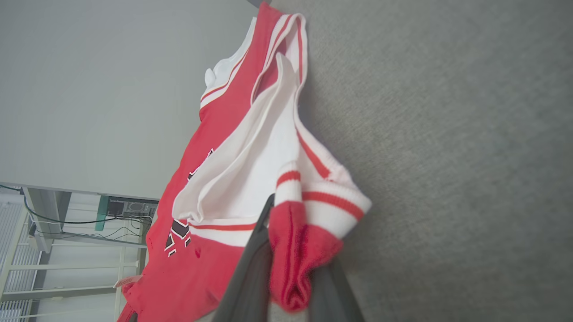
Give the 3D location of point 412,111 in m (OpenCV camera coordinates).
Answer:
(0.048, -0.018, 0.081)

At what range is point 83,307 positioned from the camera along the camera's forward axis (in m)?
1.405

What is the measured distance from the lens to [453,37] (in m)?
0.074

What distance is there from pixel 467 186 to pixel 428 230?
0.017m

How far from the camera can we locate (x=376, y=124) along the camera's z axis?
0.092 metres

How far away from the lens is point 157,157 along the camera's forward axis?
2.455 feet

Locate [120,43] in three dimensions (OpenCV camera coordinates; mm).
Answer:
(-356, -249, 460)

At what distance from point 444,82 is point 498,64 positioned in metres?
0.015

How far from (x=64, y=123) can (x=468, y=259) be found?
83.3cm

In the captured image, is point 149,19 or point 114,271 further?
point 114,271

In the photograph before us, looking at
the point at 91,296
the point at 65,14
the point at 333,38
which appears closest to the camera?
the point at 333,38

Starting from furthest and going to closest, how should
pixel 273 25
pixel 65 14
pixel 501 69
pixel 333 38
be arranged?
pixel 65 14
pixel 273 25
pixel 333 38
pixel 501 69

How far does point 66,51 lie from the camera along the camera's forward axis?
44.5 cm

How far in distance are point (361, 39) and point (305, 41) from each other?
49 millimetres

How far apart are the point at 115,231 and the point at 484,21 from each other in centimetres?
173.1

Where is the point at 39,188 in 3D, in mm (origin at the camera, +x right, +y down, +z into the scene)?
(-861, 103, 723)

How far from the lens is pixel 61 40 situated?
1.403 feet

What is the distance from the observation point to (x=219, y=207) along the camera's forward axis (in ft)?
0.463

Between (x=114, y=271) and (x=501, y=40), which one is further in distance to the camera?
(x=114, y=271)

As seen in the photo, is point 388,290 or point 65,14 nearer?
point 388,290

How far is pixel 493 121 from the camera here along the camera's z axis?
0.061 metres

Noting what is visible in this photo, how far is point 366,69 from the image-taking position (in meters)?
0.104

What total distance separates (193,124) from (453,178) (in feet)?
2.304
